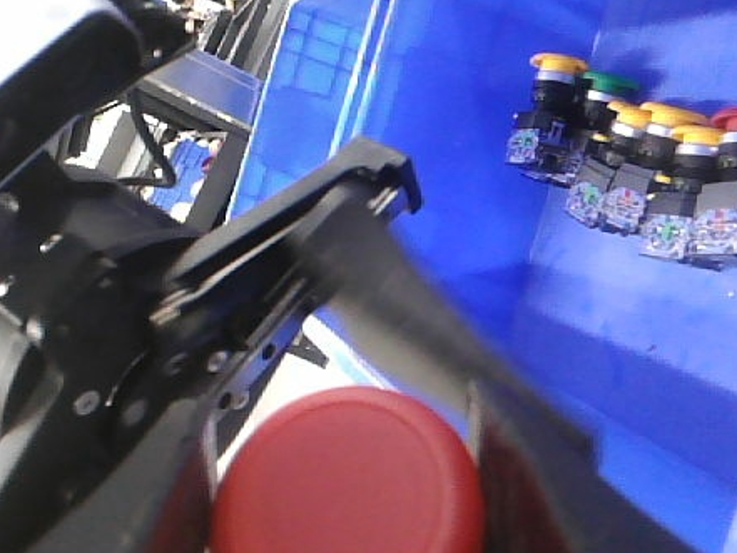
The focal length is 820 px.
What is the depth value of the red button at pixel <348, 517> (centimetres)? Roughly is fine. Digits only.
10

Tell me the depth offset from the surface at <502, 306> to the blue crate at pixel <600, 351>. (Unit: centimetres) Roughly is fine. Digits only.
-10

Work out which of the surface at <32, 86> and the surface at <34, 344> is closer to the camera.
surface at <32, 86>

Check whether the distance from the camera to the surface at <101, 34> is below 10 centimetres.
no

